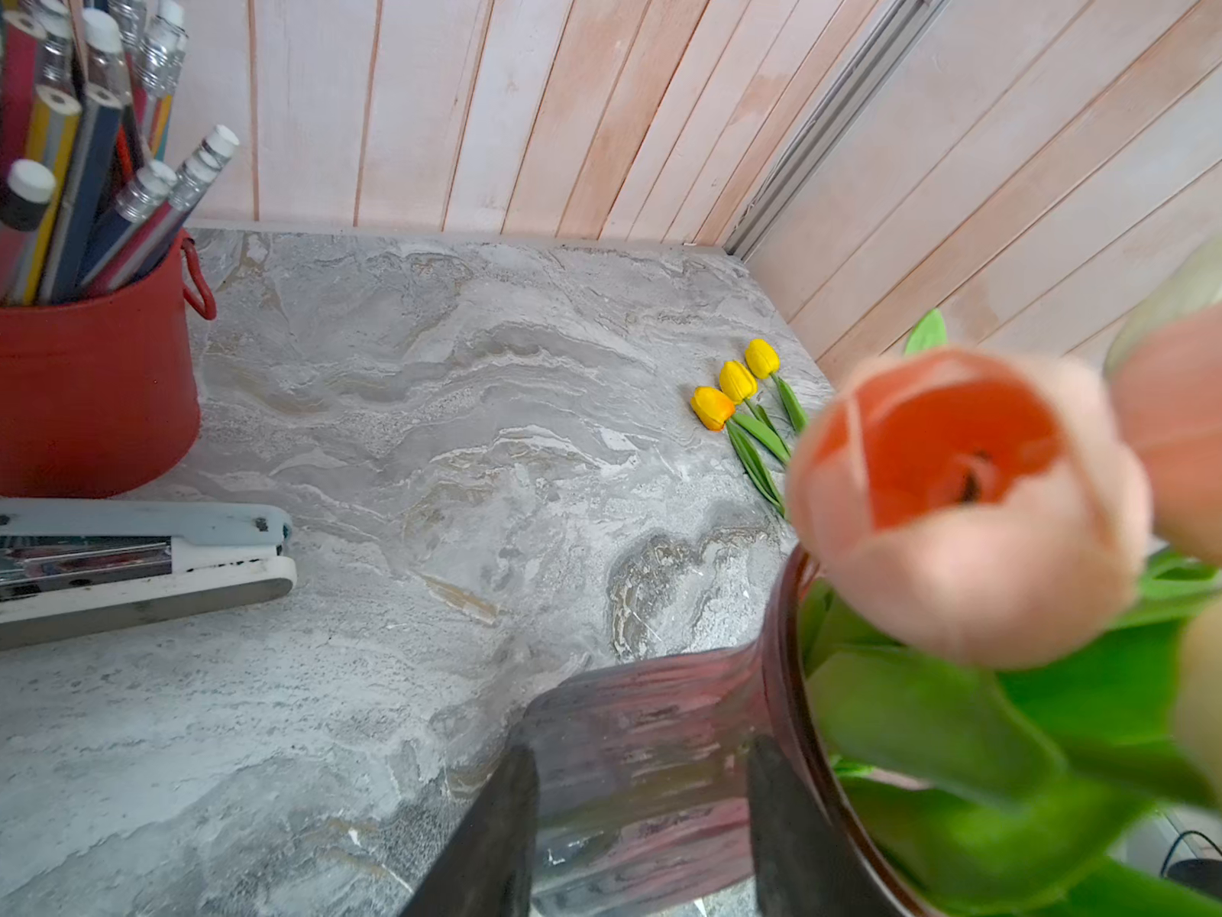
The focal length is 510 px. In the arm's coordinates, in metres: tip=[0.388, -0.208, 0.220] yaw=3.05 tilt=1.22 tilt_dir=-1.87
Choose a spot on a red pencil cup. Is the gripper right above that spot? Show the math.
Red pencil cup: pixel (58, 390)
Spot straight below the gripper: (644, 759)
Error right in the image ≈ -0.174 m
Error up in the image ≈ 0.118 m
Image right, in the arm's axes = (cos(yaw), sin(yaw)) = (cos(3.05), sin(3.05)) = (-0.996, 0.091)
Image up, in the arm's axes = (-sin(yaw), cos(yaw)) = (-0.091, -0.996)
Move = error right × image right + error up × image up = -0.174 × (-0.996, 0.091) + 0.118 × (-0.091, -0.996) = (0.163, -0.133) m
New position = tip + move = (0.388, -0.208) + (0.163, -0.133) = (0.551, -0.341) m
Distance to move = √(0.163² + (-0.133)²) = 0.210 m
Lined up (within 0.02 m)? 0.210 ≥ 0.02, so no
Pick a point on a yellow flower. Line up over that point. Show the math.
Yellow flower: pixel (710, 403)
Spot straight below the gripper: (644, 759)
Error right in the image ≈ 0.167 m
Error up in the image ≈ 0.332 m
Image right, in the arm's axes = (cos(yaw), sin(yaw)) = (cos(3.05), sin(3.05)) = (-0.996, 0.091)
Image up, in the arm's axes = (-sin(yaw), cos(yaw)) = (-0.091, -0.996)
Move = error right × image right + error up × image up = 0.167 × (-0.996, 0.091) + 0.332 × (-0.091, -0.996) = (-0.197, -0.315) m
New position = tip + move = (0.388, -0.208) + (-0.197, -0.315) = (0.191, -0.523) m
Distance to move = √((-0.197)² + (-0.315)²) = 0.372 m
Lined up to begin with (within 0.02 m)? 0.372 ≥ 0.02, so no
